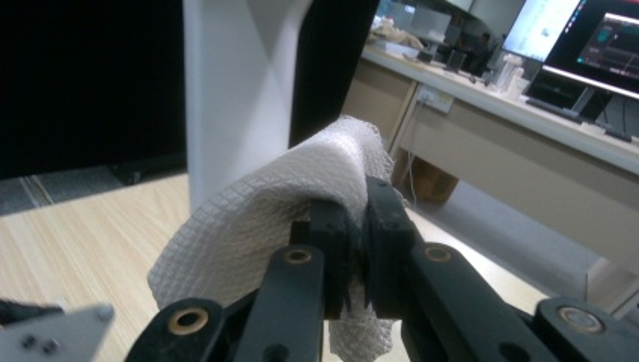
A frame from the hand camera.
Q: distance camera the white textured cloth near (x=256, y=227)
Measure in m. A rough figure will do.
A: About 0.10 meters
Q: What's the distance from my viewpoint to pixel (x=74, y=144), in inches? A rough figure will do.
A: About 44 inches
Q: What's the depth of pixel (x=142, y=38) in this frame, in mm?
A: About 1097 millimeters
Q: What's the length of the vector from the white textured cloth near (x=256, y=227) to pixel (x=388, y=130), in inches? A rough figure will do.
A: About 70 inches
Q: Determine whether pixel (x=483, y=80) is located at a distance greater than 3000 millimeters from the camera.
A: Nope
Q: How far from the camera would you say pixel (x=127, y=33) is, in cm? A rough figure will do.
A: About 105 centimeters
